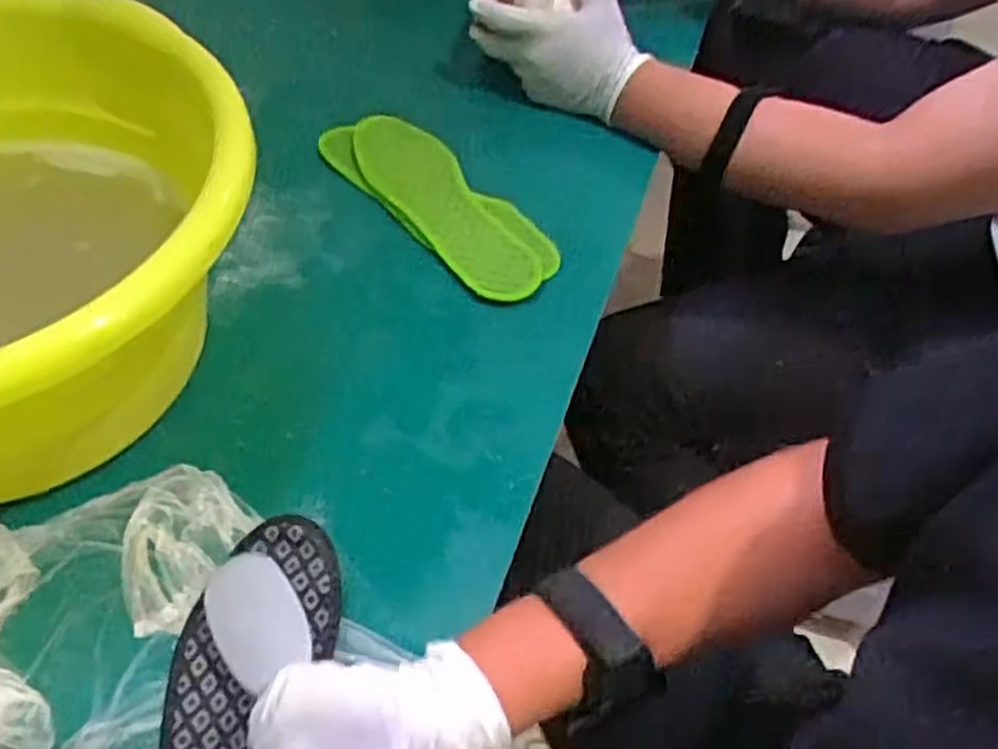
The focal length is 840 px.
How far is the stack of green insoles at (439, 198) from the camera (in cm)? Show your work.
Endpoints: (340, 125), (531, 296)
Real size ≈ 21.9 cm
Apparent size = √((531 − 340)² + (296 − 125)²) = 256 px
Distance from the camera = focal length × real size / apparent size = 840 × 21.9 / 256 = 71.9 cm
